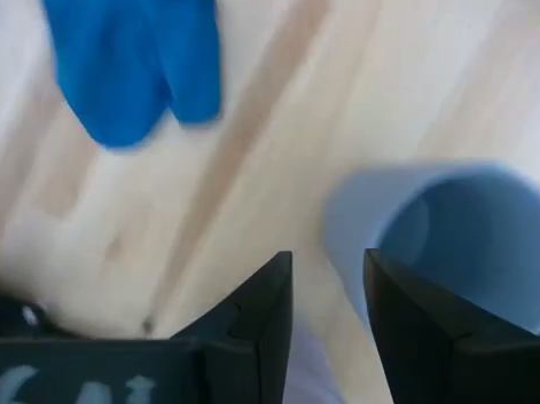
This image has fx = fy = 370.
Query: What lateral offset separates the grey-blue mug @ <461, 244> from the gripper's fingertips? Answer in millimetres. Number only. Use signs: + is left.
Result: -85
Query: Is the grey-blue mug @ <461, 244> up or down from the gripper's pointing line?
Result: down
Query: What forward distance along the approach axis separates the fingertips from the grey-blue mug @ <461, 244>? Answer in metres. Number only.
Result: 0.092
